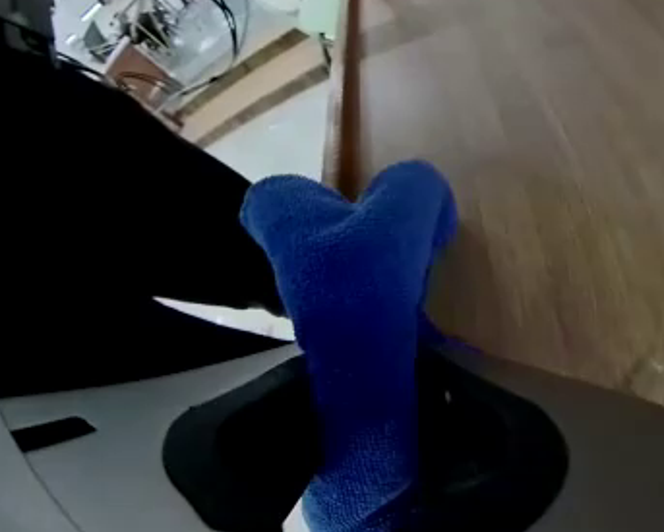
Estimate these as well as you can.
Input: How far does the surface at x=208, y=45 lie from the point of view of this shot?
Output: The surface at x=208, y=45 sits about 204.4cm away.
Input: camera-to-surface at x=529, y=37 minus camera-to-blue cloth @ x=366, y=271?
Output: I'd say 2.5cm.
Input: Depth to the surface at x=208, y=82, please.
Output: Roughly 174.6cm.
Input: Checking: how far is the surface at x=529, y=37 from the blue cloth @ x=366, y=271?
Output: Roughly 16.6cm.
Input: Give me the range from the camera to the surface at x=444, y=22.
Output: 15.1cm or so.
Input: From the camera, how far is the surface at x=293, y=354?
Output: Its depth is about 9.3cm.
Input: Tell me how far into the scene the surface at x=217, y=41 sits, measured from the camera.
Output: I'd estimate 194.7cm.
